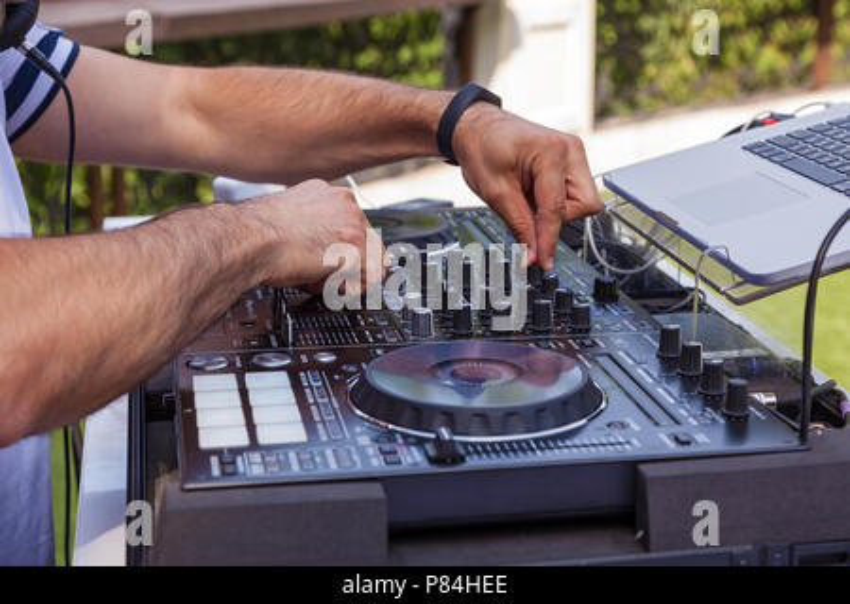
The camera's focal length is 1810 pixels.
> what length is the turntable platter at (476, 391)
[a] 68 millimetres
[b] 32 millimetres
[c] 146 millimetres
c
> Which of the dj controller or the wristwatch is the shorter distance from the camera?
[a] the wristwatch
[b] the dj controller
b
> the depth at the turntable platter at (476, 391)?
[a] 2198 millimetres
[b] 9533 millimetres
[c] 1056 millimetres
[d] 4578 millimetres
c
